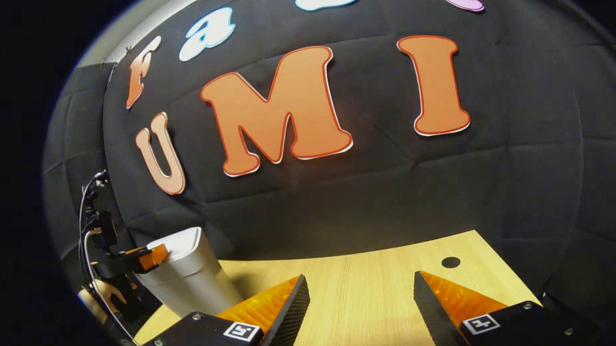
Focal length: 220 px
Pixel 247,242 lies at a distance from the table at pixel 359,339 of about 0.535 metres.
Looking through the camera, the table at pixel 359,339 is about 0.337 metres away.
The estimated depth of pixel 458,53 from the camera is 0.465 metres.
